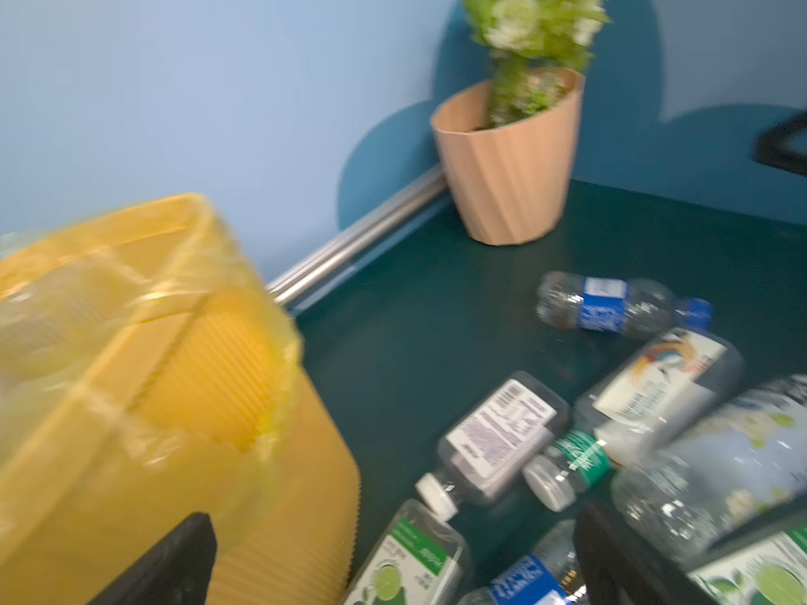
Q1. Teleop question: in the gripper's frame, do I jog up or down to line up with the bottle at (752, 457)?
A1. down

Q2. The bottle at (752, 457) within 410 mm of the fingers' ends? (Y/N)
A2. Y

